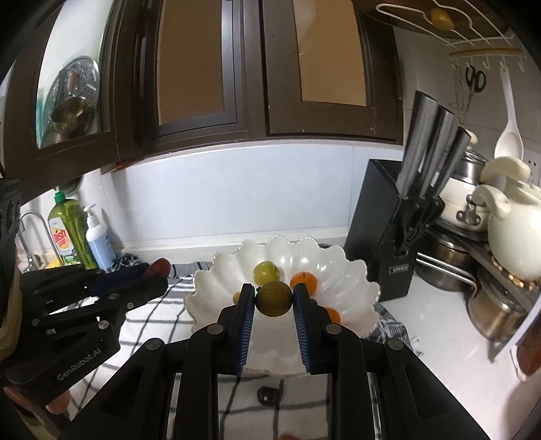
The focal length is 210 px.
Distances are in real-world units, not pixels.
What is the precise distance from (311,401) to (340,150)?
1.421 feet

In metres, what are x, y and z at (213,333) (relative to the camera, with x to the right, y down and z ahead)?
(-0.024, 0.040, 0.074)

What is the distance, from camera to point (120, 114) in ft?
1.024

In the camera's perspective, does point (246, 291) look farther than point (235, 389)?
No

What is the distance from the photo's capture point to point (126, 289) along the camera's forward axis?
4.34 inches

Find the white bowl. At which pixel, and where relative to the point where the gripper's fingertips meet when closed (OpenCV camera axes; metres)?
(352, 281), offset (0.129, 0.043, 0.193)

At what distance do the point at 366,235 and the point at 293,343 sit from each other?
8.32 inches

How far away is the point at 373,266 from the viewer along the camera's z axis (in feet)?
1.018

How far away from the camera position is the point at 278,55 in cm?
34.0

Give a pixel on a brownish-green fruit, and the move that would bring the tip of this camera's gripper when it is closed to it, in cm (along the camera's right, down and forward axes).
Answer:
(273, 298), offset (-0.2, 0.1, -1.3)

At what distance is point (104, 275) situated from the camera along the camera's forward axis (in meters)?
0.116

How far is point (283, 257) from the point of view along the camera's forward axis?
40.9 centimetres

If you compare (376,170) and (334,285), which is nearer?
(376,170)

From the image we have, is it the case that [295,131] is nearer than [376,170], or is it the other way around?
[376,170]

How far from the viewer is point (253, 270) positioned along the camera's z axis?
1.298ft

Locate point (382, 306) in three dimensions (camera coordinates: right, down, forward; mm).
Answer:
(183, 124, 302)

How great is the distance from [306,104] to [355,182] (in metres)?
0.209

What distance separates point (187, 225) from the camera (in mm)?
447

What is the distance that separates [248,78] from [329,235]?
0.405 meters
